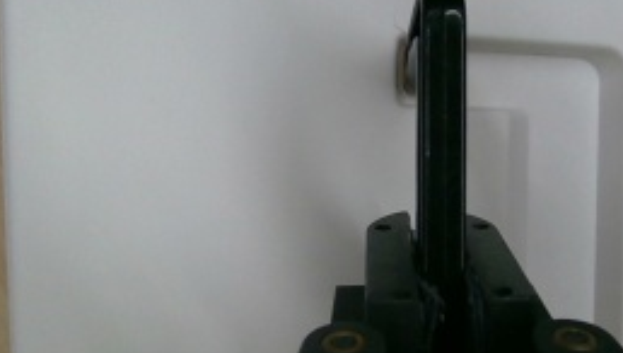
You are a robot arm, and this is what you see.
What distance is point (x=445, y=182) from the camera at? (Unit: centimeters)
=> The camera is 8.3 centimeters from point (x=445, y=182).
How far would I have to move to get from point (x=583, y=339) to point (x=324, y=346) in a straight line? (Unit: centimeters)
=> Just about 3.5 centimeters.
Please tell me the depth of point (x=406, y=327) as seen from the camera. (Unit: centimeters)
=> Somewhere near 7.3 centimeters.
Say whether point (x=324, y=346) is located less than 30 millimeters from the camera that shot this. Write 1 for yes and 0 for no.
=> 0
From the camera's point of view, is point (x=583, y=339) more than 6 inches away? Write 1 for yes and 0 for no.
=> 0
